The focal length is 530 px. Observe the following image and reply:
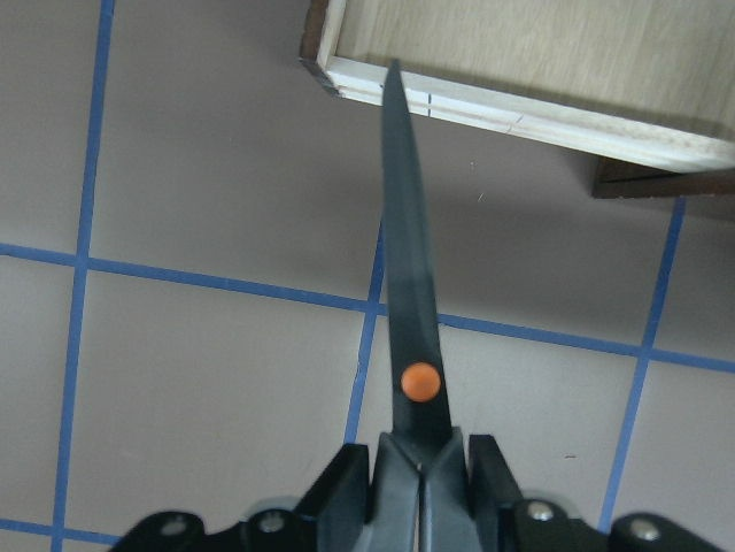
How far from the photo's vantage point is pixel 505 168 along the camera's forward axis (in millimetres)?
427

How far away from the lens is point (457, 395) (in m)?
0.452

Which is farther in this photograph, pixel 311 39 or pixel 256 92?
pixel 256 92

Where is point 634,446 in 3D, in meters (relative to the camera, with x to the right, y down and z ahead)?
(0.229, 0.150, 0.464)

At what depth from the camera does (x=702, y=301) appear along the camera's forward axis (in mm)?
448

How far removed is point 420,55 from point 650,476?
406mm

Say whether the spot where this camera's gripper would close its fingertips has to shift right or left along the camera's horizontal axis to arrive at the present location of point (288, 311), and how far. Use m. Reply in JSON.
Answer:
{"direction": "left", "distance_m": 0.081}

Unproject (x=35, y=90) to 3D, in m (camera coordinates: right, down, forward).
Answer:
(-0.260, -0.142, 0.407)

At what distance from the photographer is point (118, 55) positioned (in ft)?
1.330

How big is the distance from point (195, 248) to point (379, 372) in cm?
18.1

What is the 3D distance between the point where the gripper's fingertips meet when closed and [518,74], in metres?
0.256

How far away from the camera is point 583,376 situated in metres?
0.453

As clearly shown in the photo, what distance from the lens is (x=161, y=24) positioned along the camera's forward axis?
40.3 cm

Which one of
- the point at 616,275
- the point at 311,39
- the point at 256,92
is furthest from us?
the point at 616,275

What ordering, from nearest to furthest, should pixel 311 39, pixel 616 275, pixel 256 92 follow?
1. pixel 311 39
2. pixel 256 92
3. pixel 616 275

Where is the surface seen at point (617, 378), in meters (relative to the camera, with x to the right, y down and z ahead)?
(0.210, 0.089, 0.455)

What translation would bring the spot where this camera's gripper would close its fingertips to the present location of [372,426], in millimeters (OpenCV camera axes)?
(-12, 70, 293)

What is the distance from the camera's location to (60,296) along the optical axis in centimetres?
43.0

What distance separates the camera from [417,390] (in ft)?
0.445

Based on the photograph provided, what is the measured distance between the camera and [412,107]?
13.71 inches

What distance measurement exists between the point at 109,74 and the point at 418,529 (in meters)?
0.410

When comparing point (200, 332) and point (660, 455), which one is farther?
point (660, 455)

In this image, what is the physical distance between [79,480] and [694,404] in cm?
53.4

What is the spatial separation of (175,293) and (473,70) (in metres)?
0.284

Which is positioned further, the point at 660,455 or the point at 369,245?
the point at 660,455

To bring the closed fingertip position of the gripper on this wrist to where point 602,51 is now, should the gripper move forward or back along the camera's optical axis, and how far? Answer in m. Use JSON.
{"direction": "forward", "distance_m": 0.151}

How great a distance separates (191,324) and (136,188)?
117 mm
